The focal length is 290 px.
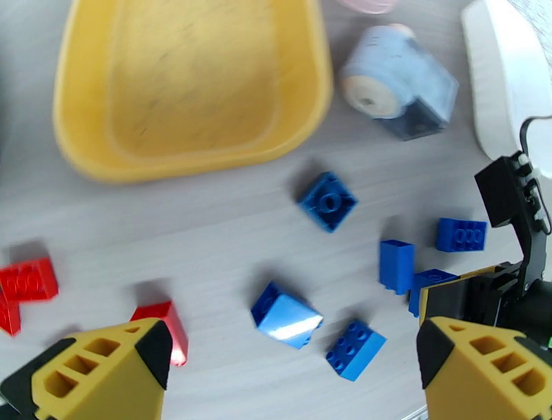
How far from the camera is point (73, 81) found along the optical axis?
0.418ft

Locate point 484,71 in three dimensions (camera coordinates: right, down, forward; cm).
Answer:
(22.8, -15.2, 24.0)

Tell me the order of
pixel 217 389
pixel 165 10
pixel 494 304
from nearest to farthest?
pixel 494 304, pixel 165 10, pixel 217 389

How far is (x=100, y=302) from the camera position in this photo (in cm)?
18.0

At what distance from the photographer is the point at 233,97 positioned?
0.660 ft

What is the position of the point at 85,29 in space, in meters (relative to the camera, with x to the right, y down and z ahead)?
(-0.138, -0.121, 0.130)

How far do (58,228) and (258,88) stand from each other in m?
0.192

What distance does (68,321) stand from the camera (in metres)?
0.170

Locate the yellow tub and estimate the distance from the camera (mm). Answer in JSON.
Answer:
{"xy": [83, 138], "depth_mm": 138}

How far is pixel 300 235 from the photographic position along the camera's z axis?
0.222 m

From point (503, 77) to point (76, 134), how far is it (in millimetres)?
373

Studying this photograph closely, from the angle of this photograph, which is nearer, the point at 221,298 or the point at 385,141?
the point at 221,298

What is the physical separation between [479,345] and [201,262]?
183mm

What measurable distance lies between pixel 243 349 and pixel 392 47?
262mm

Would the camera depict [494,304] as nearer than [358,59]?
Yes

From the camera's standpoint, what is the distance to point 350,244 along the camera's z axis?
9.23 inches

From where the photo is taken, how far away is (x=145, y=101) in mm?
184

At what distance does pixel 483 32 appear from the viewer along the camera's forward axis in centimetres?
22.7
